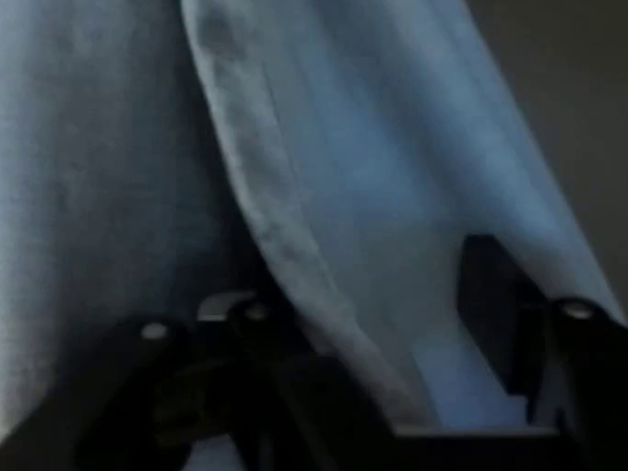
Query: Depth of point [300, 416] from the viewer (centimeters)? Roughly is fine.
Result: 9
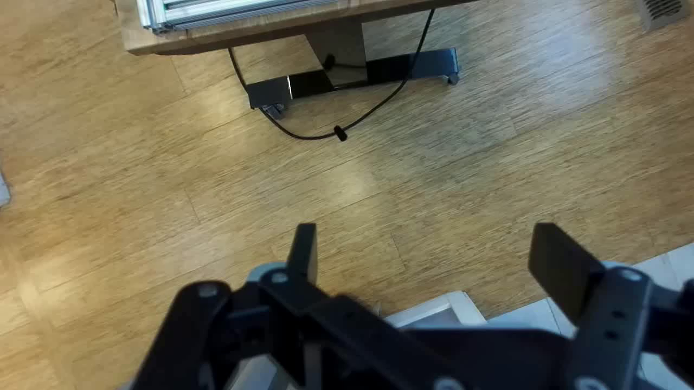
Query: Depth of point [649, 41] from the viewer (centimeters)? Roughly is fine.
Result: 108
